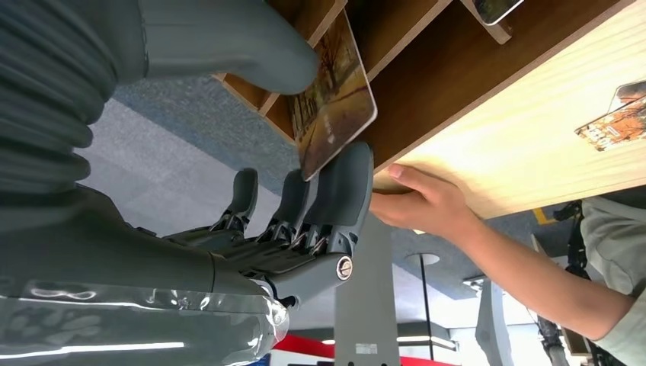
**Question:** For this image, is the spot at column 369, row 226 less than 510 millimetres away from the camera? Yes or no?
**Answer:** no

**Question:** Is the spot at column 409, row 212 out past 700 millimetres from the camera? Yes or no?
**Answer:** no

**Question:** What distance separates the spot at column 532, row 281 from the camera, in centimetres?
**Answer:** roughly 40.8 centimetres

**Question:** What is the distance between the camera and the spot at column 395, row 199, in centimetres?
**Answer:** roughly 40.3 centimetres

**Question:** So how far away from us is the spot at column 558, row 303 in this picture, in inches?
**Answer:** roughly 16.2 inches

